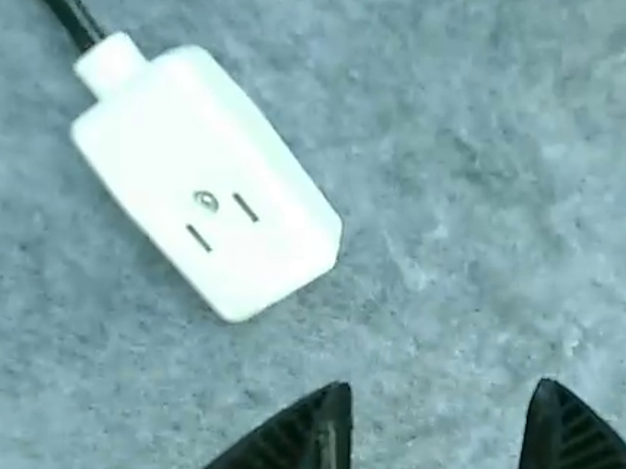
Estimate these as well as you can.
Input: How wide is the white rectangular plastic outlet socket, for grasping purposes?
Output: I'd put it at 3.1 centimetres.
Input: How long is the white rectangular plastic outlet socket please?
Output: Estimated 5.6 centimetres.
